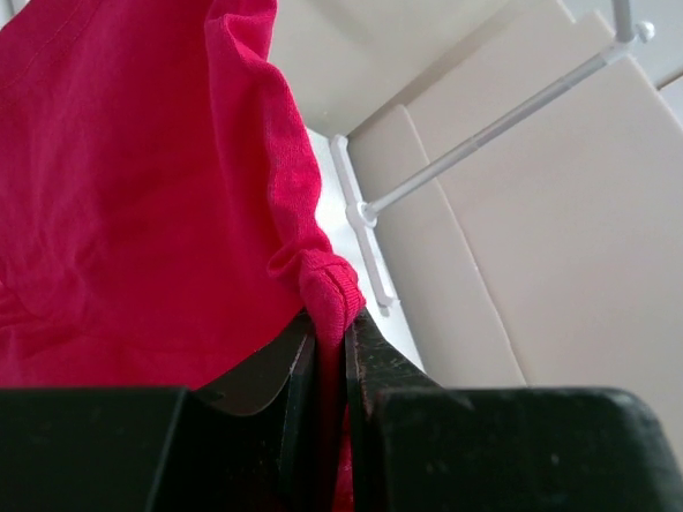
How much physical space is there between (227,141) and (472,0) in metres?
0.794

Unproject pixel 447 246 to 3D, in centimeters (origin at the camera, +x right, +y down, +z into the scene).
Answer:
(20.0, -1.8, 85.2)

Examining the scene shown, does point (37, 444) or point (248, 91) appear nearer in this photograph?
point (37, 444)

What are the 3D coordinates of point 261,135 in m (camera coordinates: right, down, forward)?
(-0.023, -0.035, 0.133)

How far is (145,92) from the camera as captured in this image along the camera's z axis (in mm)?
156

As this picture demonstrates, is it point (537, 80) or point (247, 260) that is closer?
point (247, 260)

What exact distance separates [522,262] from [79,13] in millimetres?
736

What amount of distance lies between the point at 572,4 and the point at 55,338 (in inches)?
36.92

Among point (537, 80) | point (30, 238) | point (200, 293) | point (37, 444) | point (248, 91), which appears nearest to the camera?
point (37, 444)

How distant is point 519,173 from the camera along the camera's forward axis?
2.583 feet

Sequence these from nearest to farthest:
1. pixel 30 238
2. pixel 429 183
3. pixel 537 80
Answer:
1. pixel 30 238
2. pixel 537 80
3. pixel 429 183

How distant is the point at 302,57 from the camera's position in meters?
0.746

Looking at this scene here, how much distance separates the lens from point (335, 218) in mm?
776

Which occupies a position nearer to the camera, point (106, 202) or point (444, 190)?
point (106, 202)

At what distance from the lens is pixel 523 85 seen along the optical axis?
79.8cm

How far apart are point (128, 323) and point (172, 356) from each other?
0.074 feet

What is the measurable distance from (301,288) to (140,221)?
0.085 metres

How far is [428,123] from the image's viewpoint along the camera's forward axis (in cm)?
90.0

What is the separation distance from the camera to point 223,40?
12.7cm

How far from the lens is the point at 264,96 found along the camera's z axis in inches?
5.05

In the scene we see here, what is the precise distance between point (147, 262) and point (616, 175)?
74.5 centimetres

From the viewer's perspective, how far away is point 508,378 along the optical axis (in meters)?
0.763

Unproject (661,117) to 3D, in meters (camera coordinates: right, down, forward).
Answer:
(0.488, -0.212, 0.671)
